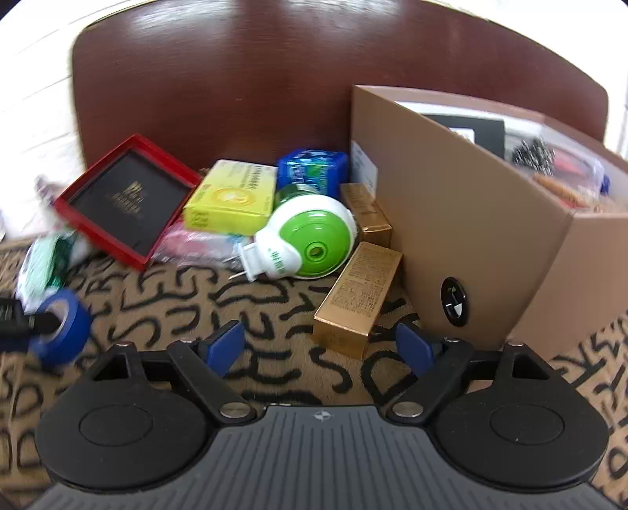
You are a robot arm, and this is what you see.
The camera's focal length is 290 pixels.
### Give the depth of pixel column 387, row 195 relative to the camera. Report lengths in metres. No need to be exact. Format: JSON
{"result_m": 0.22}

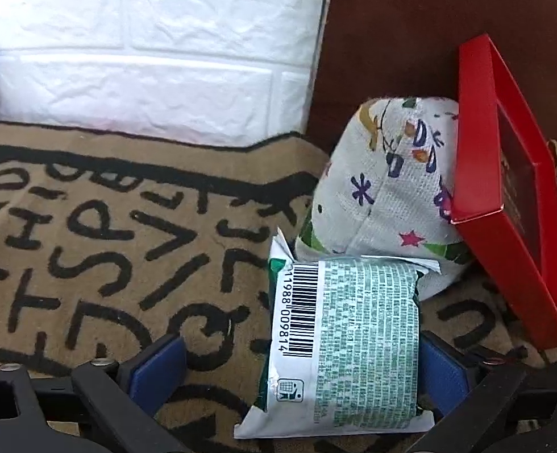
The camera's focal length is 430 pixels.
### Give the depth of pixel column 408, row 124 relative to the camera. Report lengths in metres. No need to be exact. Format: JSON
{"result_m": 0.12}

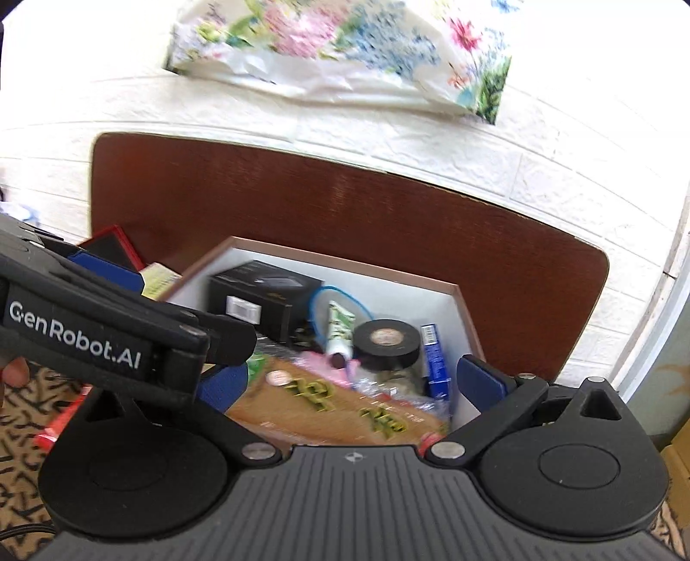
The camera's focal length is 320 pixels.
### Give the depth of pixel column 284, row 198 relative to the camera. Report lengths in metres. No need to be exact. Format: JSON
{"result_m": 0.40}

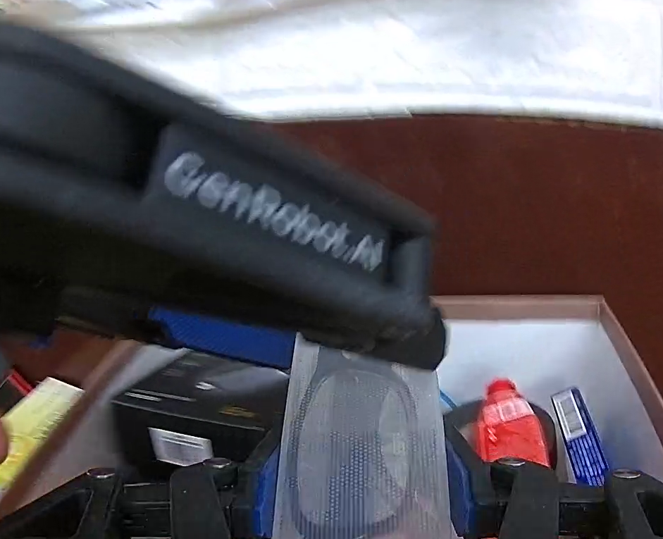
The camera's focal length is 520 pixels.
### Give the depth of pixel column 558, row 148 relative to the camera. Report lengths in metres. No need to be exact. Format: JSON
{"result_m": 0.29}

